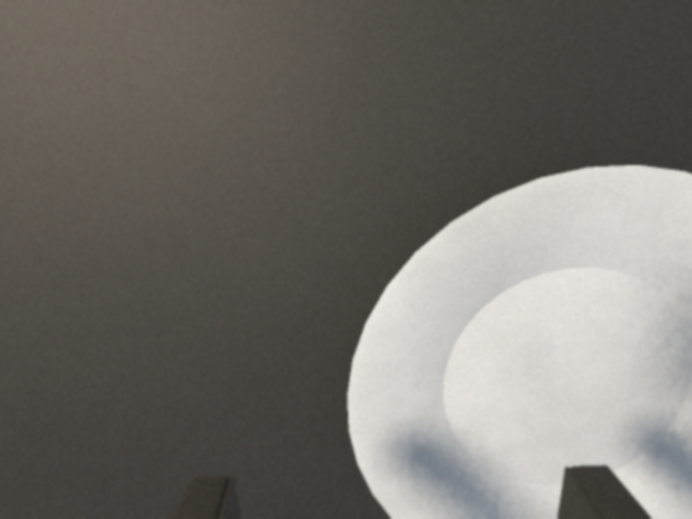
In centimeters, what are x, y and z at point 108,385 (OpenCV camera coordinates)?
(-9.1, 4.8, 17.6)

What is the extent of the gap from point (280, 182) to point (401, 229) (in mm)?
44

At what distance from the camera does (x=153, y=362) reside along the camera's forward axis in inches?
6.82

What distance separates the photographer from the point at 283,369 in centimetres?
17.4

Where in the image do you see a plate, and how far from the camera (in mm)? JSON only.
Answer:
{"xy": [588, 352], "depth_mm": 167}

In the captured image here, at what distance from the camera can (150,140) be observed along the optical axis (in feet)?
0.49

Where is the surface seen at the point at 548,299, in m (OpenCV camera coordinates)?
(0.071, 0.014, 0.161)

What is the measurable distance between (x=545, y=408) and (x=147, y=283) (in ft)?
0.51

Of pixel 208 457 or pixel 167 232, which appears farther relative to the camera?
pixel 208 457

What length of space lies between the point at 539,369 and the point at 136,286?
150 mm

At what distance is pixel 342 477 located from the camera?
0.618 feet

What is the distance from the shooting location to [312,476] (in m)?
0.19

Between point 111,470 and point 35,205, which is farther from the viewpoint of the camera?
point 111,470

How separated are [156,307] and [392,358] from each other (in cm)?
8.7

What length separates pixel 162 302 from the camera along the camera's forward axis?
0.17 m

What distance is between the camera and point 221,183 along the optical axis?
0.15 meters

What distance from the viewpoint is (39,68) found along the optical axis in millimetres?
143
